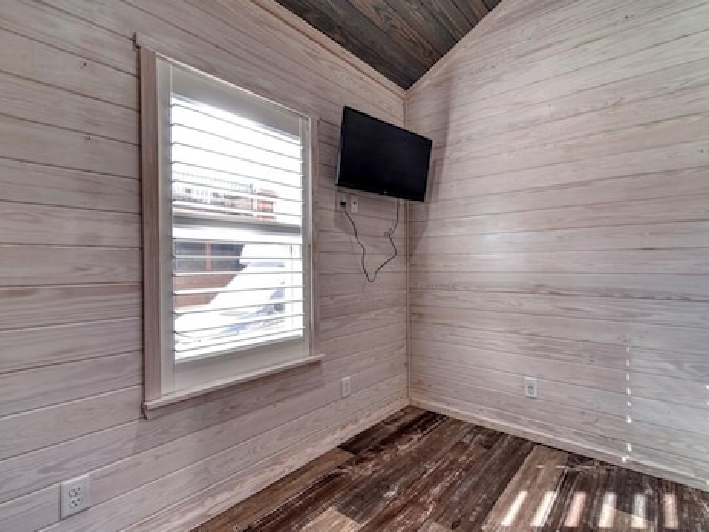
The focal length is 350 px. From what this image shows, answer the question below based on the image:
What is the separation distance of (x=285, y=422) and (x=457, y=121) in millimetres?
2276

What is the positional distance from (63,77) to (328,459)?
211 cm

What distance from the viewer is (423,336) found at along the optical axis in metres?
2.69

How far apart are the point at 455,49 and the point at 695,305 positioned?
87.6 inches

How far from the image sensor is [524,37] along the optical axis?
84.6 inches

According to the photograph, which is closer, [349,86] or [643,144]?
[643,144]

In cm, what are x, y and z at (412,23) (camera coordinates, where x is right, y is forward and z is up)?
(40, 227, 157)

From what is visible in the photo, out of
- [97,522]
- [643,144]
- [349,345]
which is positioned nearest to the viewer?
[97,522]

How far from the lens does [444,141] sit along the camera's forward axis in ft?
8.35

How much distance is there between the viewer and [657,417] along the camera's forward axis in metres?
1.64

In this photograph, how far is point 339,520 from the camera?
1.57 metres

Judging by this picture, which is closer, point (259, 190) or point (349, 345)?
point (259, 190)

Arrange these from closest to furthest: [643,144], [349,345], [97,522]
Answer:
[97,522]
[643,144]
[349,345]

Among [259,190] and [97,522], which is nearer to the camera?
[97,522]

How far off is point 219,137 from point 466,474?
6.97 feet

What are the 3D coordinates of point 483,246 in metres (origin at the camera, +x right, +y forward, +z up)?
(0.91, 2.33, 0.14)

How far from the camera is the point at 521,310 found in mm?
2154

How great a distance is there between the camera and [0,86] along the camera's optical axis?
49.9 inches

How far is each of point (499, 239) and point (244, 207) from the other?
5.19 ft

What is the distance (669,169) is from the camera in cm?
161

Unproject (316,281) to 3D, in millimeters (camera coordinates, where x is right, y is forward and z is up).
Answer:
(-206, 2139, -96)

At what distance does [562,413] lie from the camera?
1978mm

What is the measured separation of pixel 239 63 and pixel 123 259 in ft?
3.56
